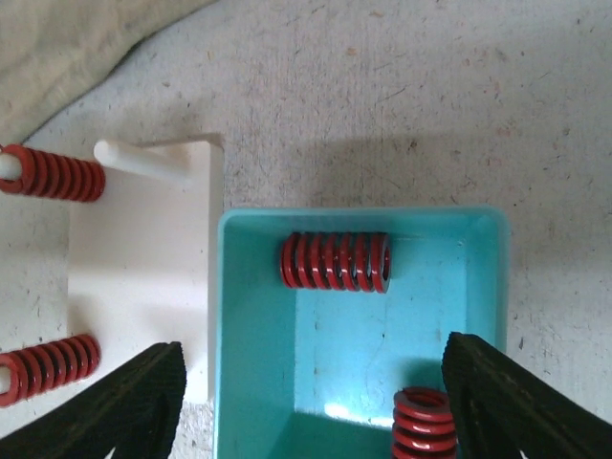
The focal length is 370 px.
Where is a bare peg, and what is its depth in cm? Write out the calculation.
Position in the image: (143, 157)
Opposite edges: (139, 174), (145, 148)
Size in the image = √((145 − 139)² + (174 − 148)²) = 27 px
Actual size ≈ 1.4 cm
Distance from the camera = focal length × actual size ÷ size in the image = 370 × 1.4 ÷ 27 = 19.2 cm
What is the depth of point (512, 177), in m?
0.180
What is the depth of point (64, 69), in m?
0.265
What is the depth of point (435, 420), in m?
0.081
